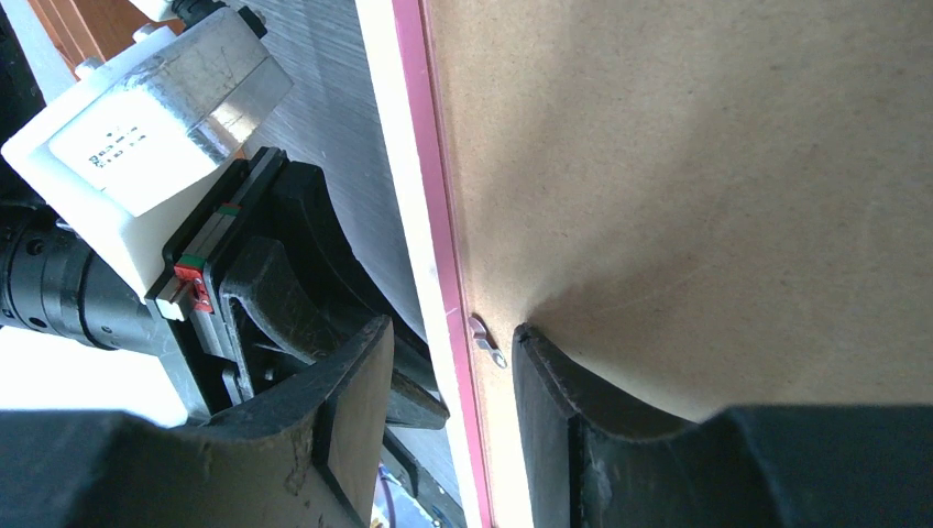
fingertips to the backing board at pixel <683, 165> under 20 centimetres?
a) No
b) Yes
b)
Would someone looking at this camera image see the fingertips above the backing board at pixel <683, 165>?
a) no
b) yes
a)
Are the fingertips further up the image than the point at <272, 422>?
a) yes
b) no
a)
